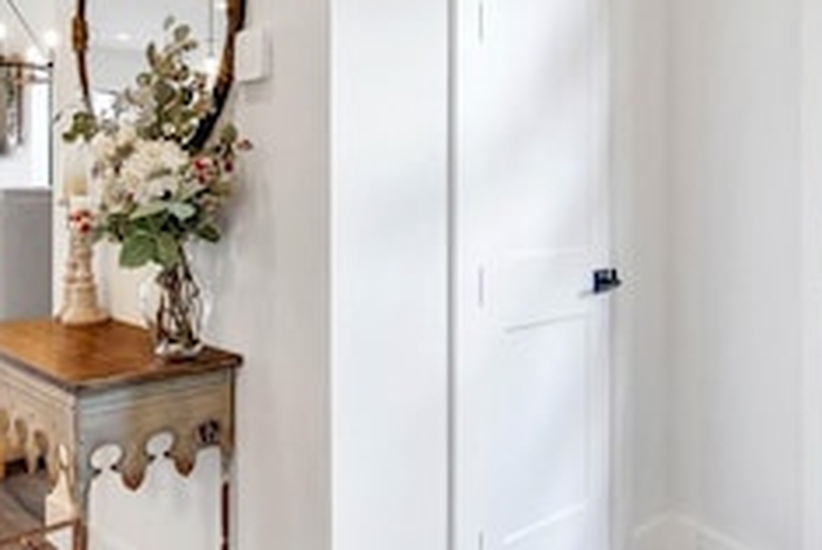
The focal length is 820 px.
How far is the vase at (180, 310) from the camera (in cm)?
185.2
